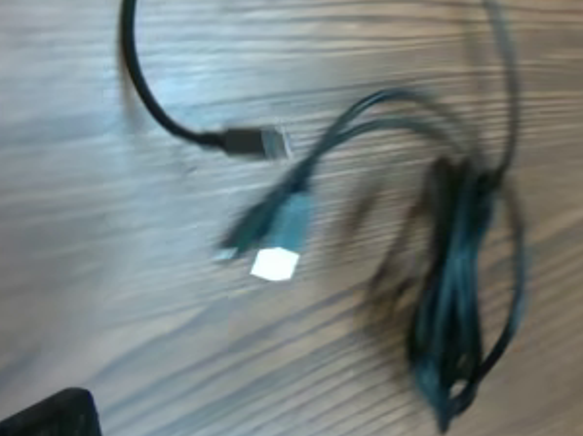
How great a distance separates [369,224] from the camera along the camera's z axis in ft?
1.056

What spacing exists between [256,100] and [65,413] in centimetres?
22.7

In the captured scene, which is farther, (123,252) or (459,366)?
(459,366)

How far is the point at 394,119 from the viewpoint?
325 mm

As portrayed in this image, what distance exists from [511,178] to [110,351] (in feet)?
0.732

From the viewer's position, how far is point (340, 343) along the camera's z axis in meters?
0.318

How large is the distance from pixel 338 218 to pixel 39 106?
0.137 meters

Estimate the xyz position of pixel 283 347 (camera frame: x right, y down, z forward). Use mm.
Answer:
(-2, 62, 310)

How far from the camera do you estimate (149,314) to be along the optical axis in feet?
0.961

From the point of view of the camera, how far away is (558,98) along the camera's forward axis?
0.357 m

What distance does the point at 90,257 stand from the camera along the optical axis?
286 millimetres

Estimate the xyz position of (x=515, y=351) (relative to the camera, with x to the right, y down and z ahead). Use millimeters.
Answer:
(129, 77, 349)

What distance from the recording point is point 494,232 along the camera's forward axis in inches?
13.54

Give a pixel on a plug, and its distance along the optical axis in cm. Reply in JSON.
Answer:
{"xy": [275, 259], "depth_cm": 29.8}

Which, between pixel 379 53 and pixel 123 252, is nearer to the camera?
pixel 123 252

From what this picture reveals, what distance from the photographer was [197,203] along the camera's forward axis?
0.298 meters

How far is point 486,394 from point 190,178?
0.650ft

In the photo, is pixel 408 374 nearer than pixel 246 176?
No
